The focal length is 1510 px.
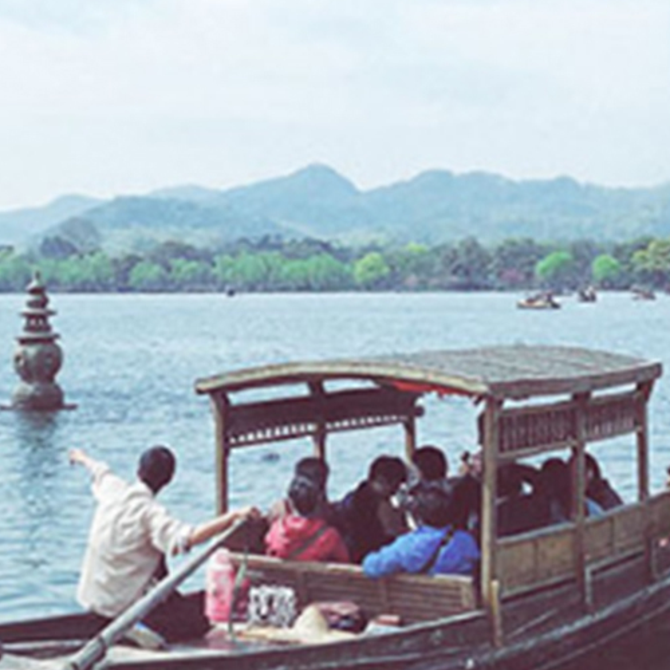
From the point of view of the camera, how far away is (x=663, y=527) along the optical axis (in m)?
15.8

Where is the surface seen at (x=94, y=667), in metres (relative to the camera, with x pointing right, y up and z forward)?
(-1.53, -2.13, 9.55)

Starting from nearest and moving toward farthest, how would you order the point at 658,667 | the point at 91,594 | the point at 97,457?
the point at 91,594
the point at 658,667
the point at 97,457

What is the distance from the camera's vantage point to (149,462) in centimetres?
1072

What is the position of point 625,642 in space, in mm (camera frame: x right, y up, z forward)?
(2823, -2994, 14696)

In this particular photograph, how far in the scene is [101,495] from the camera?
11.1 m

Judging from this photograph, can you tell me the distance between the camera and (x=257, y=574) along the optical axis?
1262 cm

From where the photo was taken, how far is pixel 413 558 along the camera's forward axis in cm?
1205

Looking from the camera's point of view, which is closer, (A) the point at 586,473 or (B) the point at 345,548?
(B) the point at 345,548

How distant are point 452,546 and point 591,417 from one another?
2.36 meters

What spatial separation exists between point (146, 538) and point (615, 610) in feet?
16.6

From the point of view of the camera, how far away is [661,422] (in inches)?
1608

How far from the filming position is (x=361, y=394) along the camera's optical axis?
15439mm

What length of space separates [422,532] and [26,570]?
9026 mm

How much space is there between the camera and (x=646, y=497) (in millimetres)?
15218

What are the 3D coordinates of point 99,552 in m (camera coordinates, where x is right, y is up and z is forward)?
(-1.72, -1.59, 10.97)

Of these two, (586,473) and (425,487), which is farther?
(586,473)

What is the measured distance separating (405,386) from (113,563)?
3995 mm

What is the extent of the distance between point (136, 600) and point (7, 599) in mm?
7252

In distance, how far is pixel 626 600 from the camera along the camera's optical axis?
14121 millimetres

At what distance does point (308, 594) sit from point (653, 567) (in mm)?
4263

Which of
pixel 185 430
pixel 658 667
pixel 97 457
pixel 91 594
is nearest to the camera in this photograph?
pixel 91 594

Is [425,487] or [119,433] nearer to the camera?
[425,487]
